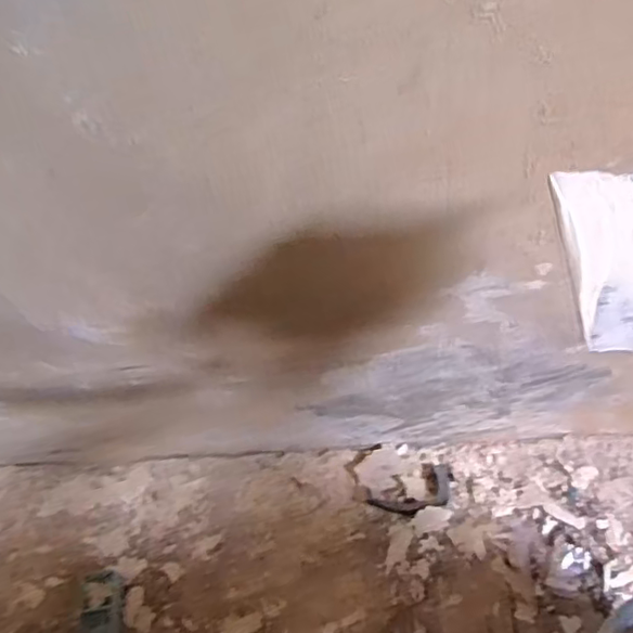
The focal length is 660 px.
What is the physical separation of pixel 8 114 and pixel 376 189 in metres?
0.196

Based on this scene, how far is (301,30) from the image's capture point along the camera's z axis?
29.8 centimetres

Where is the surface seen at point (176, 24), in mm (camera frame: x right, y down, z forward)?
(-62, -131, 300)

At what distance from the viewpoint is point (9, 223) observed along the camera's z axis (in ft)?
1.380

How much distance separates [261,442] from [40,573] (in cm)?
27.1

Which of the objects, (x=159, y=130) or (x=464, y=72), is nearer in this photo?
(x=464, y=72)

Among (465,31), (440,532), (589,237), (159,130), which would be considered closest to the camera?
(589,237)

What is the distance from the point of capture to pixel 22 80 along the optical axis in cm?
33.4

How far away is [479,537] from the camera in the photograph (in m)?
0.676

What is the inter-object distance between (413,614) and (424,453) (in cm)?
16.3

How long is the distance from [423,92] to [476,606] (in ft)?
1.730

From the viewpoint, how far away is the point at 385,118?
340mm

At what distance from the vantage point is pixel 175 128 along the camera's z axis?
355mm

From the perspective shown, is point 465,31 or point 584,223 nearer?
point 584,223

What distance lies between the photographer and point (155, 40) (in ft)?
1.015

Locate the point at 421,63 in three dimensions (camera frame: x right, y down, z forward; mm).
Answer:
(51, -122, 310)

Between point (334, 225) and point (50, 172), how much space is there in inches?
6.46

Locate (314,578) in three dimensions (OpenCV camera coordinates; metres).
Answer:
(0.001, 0.271, 0.690)

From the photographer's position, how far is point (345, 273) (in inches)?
17.96

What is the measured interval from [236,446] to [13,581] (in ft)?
0.902

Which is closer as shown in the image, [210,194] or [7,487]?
[210,194]

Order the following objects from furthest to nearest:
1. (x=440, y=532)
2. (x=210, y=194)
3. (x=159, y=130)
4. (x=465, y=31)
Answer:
(x=440, y=532), (x=210, y=194), (x=159, y=130), (x=465, y=31)

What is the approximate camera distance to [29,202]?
1.329 ft
